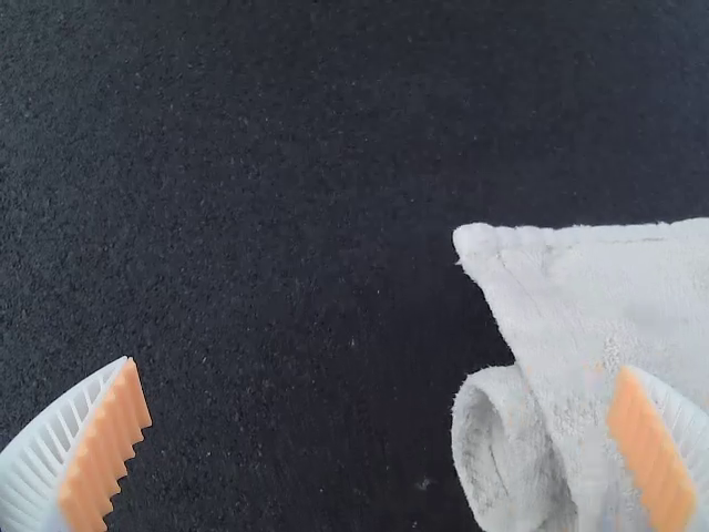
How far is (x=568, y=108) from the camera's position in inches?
8.94

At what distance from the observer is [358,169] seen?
0.20 m

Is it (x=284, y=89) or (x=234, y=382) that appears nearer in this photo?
(x=234, y=382)

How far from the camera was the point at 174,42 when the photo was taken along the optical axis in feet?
0.66

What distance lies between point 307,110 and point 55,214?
94 mm

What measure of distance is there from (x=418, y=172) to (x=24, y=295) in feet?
0.45

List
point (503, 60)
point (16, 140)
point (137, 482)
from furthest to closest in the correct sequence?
point (503, 60) → point (16, 140) → point (137, 482)

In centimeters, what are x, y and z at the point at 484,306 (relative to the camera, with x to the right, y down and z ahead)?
(3.3, 0.9, 19.4)

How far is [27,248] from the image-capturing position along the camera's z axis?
0.17 m

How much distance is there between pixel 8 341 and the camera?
0.16 m

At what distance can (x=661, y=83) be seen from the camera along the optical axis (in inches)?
9.71

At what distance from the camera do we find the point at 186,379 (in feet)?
0.55

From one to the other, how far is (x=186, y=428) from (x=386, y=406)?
0.06 meters

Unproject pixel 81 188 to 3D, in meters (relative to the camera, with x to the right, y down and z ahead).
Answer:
(-0.099, -0.029, 0.178)

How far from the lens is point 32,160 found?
17.7cm

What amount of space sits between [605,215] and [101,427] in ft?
0.61

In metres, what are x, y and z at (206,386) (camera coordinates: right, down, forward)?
(-0.051, 0.032, 0.169)

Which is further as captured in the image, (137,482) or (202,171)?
(202,171)

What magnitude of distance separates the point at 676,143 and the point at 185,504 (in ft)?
0.78

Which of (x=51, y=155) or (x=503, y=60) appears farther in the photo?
(x=503, y=60)

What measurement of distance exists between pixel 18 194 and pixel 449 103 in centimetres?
15.9

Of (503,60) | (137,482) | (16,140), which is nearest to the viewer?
(137,482)

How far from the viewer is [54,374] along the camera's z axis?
159 mm
